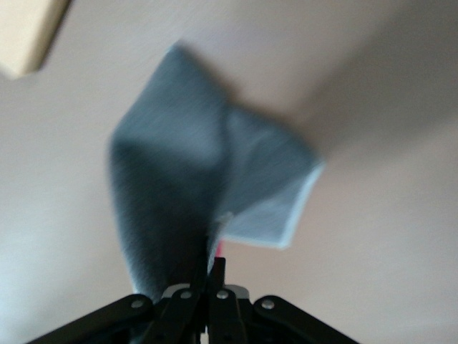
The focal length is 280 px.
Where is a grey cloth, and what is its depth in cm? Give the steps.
Pixel: (197, 163)
Opposite edges: (130, 273), (254, 114)
Apparent size = √((254 − 130)² + (273 − 114)²) = 202 px
Actual size ≈ 13.3 cm
Depth = focal length × actual size / apparent size = 280 × 13.3 / 202 = 18.4 cm
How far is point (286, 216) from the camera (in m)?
0.237
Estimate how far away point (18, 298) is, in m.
0.421
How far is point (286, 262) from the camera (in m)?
0.293
